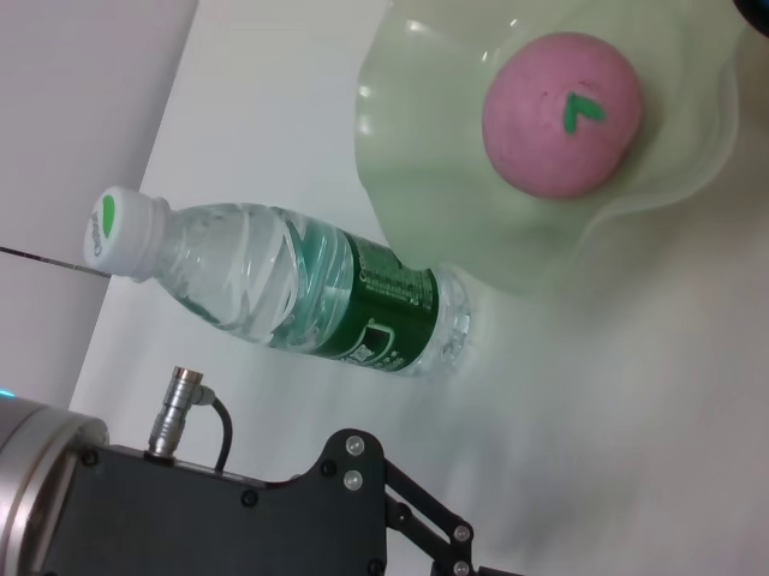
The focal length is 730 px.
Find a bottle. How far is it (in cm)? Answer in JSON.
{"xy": [273, 276], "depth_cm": 29.0}
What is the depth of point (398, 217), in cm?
34.4
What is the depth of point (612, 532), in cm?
28.5
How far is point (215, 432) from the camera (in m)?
0.52
